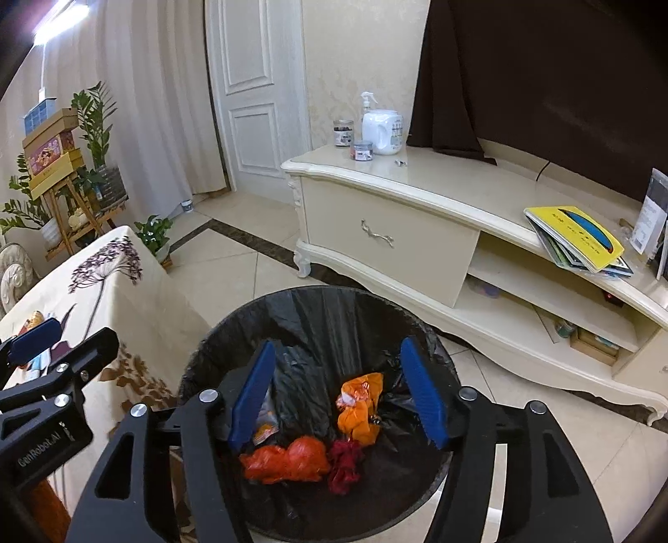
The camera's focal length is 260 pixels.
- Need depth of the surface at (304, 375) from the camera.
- approx. 28 cm
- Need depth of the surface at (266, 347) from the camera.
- approx. 11 cm
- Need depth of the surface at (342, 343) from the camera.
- approx. 29 cm
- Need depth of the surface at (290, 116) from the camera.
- approx. 126 cm
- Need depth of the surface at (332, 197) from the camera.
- approx. 78 cm
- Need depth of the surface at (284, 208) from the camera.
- approx. 167 cm
